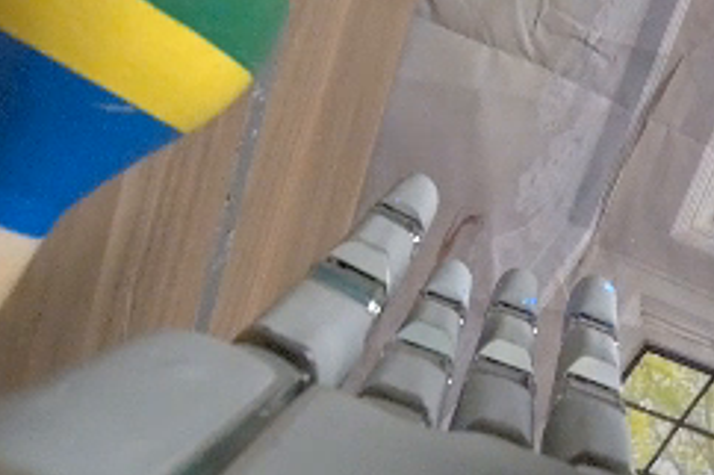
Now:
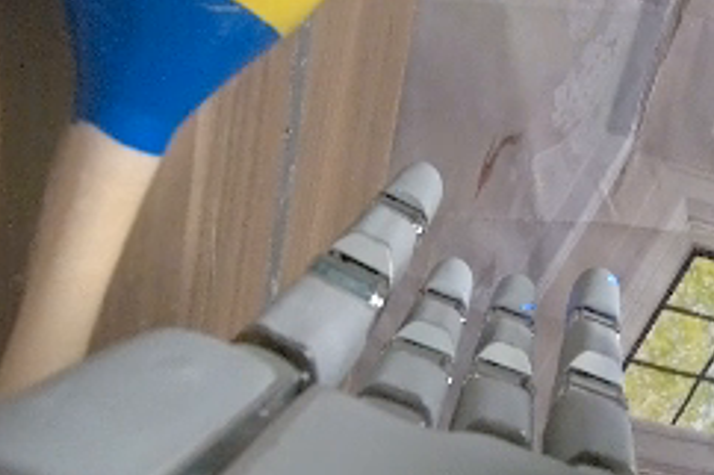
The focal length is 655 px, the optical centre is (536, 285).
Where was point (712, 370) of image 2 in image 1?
[656, 467]
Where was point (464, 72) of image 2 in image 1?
[434, 149]
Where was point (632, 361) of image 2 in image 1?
hidden
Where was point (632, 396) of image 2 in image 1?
out of view
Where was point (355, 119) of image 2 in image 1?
[313, 186]
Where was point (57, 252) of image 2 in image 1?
out of view
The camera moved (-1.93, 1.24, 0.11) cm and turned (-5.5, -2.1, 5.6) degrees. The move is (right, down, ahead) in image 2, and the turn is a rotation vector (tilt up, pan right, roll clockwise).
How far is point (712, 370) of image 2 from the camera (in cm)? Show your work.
Match in image 1: (656, 467)
Lens distortion: small, but non-square pixels can throw off triangulation
Estimated depth ≈ 61.2 cm
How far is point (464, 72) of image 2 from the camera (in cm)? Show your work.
Match in image 1: (434, 149)
Lens distortion: small, but non-square pixels can throw off triangulation
Estimated depth ≈ 53.0 cm
